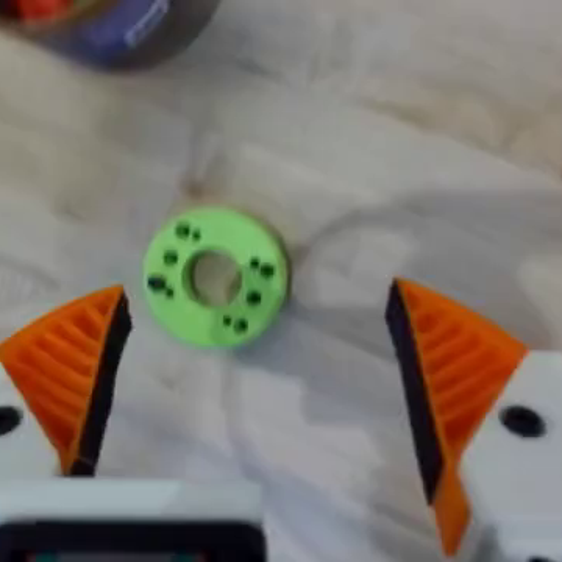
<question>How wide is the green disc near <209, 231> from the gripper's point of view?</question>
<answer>Probably around 88 millimeters.</answer>
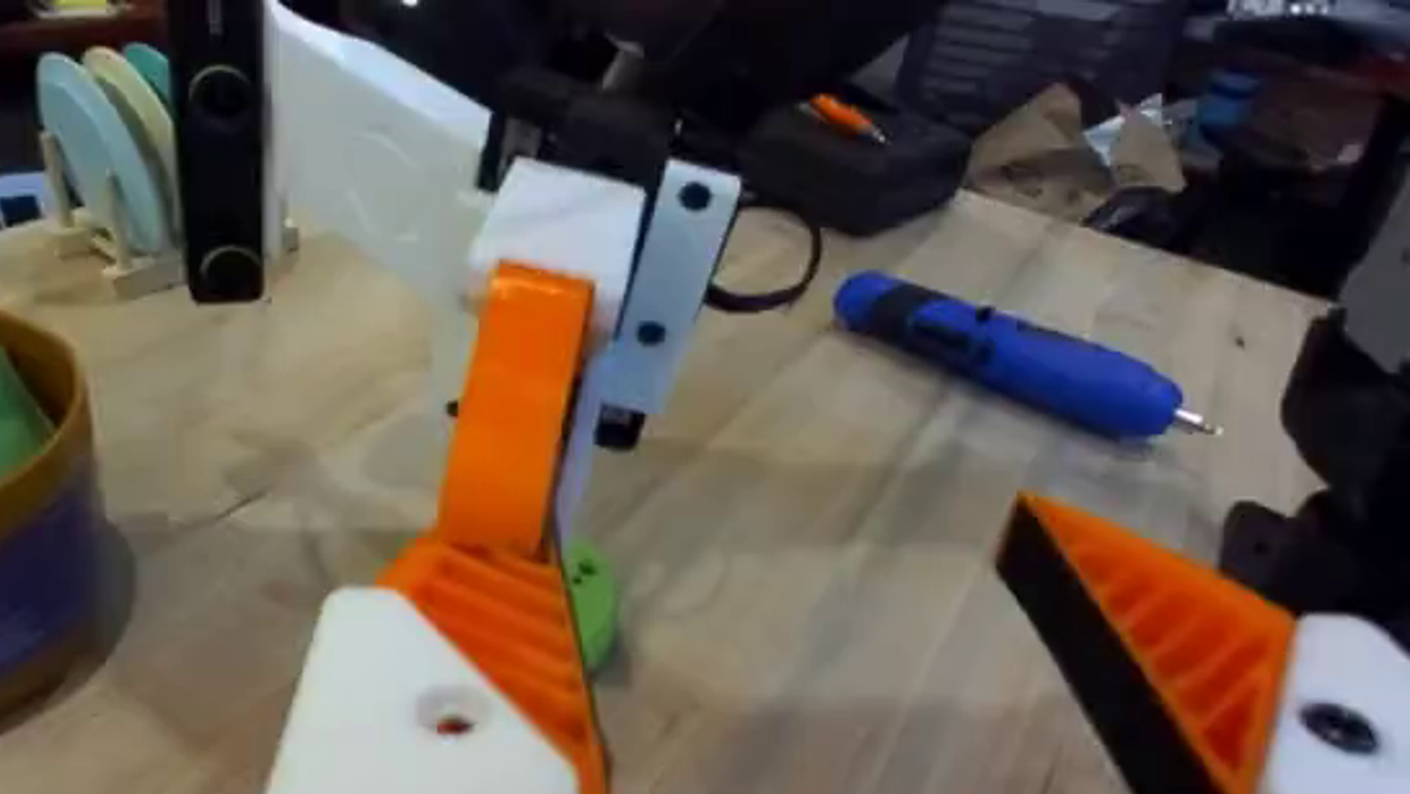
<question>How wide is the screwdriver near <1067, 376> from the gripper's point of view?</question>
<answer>Probably around 43 millimeters.</answer>
